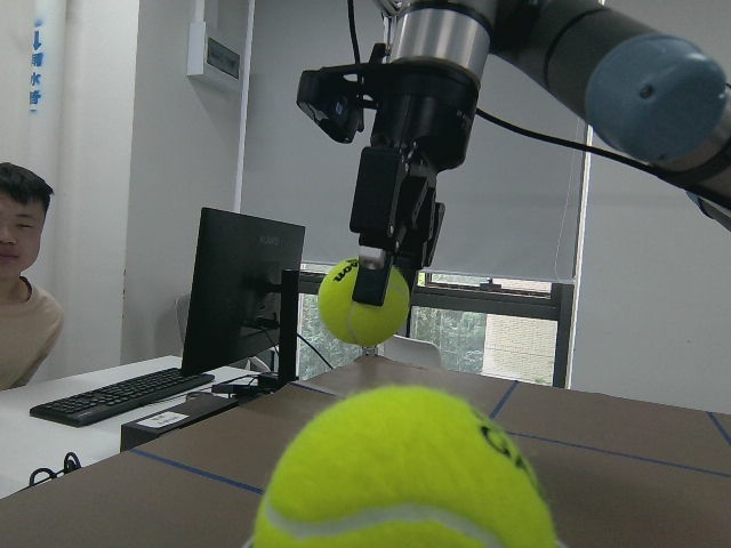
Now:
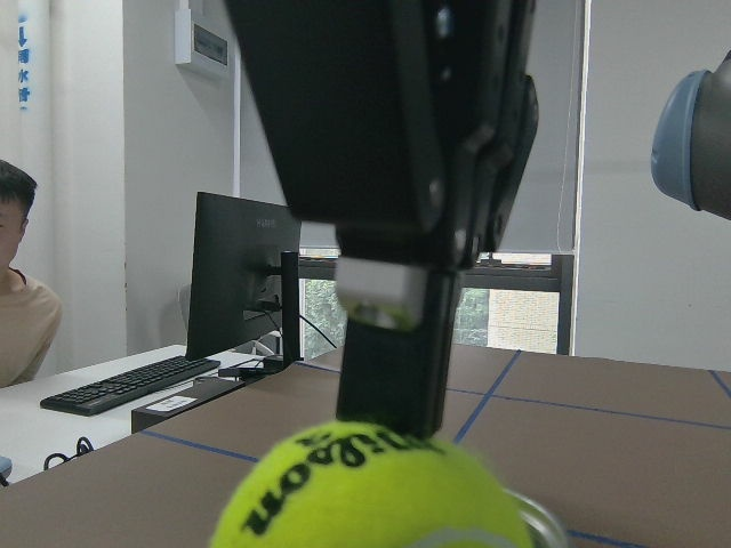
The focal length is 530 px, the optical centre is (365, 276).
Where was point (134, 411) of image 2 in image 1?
[124, 426]
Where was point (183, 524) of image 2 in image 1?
out of view
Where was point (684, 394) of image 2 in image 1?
[682, 436]
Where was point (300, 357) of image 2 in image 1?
[296, 377]
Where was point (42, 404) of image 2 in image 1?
[32, 412]
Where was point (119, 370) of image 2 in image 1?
[112, 380]
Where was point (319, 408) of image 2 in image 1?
hidden
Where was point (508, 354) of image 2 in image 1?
[505, 384]
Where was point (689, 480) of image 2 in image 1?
[686, 529]
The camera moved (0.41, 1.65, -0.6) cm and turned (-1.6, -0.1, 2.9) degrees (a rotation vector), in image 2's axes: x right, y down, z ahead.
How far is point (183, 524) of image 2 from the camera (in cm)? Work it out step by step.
In image 1: out of view, so can't triangulate
Estimated depth: about 50.1 cm
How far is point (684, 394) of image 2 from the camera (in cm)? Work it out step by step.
In image 1: (682, 436)
Lens distortion: small
Corrected for the turn = (682, 436) rotated by (1.6, 0.1, -2.9) degrees = (688, 404)
Parallax in y = 404 - 394 = 10 px
Pixels from centre = 404 - 276 = 128 px
Depth = (focal length * move down - pixels from centre * move ahead) / parallax = (530 * 1.65 - 128 * (-0.6)) / 10 = (874.5 - (-76.8)) / 10 = 951.3 / 10 = 95.1 cm
